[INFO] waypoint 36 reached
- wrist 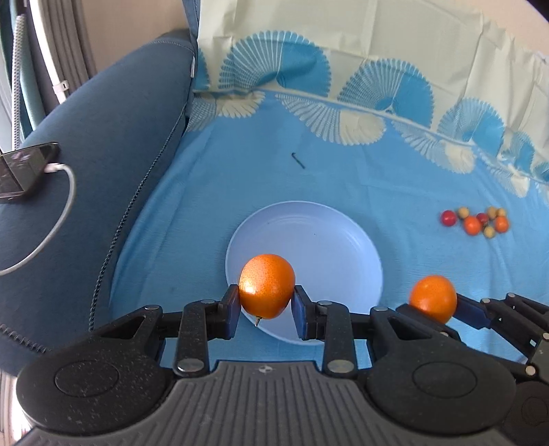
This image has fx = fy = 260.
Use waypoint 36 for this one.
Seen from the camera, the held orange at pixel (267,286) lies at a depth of 0.13 m.
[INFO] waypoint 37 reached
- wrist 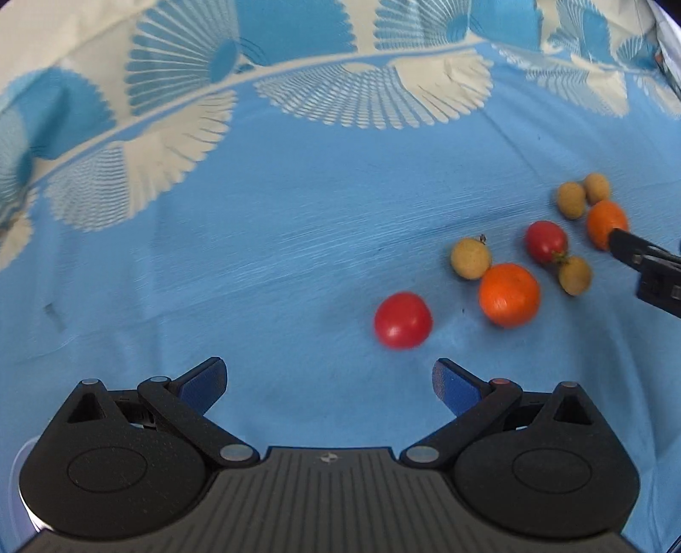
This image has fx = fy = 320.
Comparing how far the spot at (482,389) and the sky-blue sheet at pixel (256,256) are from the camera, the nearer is the spot at (482,389).
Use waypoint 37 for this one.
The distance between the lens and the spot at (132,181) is 0.25 m.
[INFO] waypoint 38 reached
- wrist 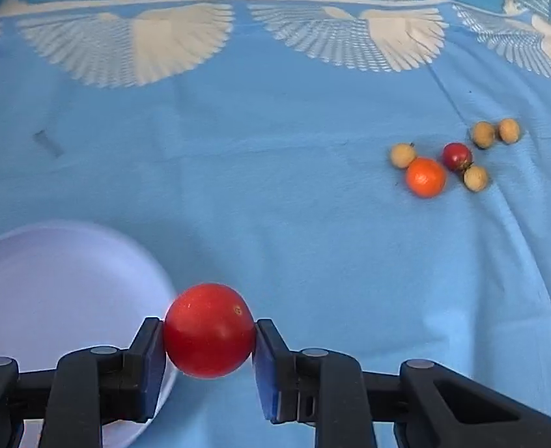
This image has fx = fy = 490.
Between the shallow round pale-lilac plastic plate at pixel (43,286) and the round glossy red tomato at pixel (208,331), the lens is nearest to the round glossy red tomato.
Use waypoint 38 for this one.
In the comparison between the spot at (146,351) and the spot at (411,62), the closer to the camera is the spot at (146,351).
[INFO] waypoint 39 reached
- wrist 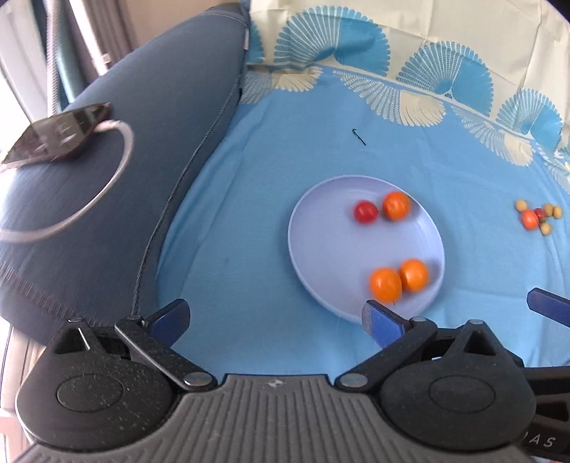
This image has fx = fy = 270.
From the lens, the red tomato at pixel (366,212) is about 0.31 m away.
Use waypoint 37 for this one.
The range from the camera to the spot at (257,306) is 0.19 m.
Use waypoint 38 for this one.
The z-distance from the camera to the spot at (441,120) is 0.51 m.
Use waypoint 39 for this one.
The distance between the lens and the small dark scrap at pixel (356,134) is 0.41 m.
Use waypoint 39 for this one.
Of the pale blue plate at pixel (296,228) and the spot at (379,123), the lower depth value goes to the pale blue plate at pixel (296,228).
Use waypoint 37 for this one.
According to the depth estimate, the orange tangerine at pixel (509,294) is 0.15 m from the camera.
